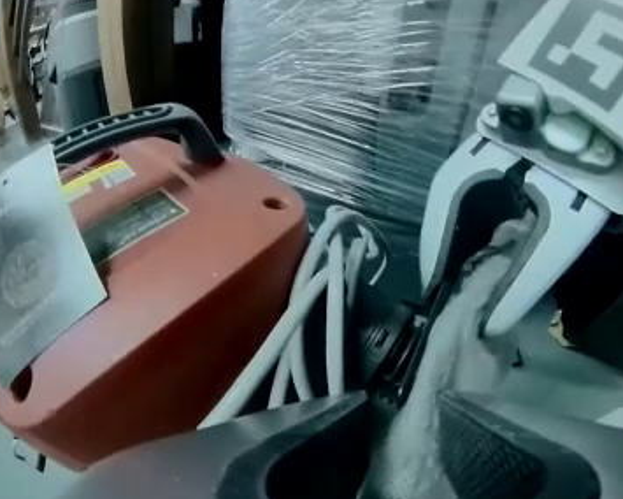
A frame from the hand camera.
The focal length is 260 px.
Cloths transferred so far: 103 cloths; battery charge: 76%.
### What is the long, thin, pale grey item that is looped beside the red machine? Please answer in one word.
Cable

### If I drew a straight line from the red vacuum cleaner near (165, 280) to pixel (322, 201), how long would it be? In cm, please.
39.9 cm

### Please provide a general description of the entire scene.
A red machine with a black carrying handle stands on the left, with a looped pale grey cable beside it. On the right, a white gripper holds a pale, soft piece of material that hangs down between the dark jaws at the bottom. Something wrapped in clear plastic film stands in the background.

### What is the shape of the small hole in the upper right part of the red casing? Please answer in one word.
Round

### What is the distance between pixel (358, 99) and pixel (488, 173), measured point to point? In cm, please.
27.0 cm

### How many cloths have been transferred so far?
So far, 103 cloths have been transferred.

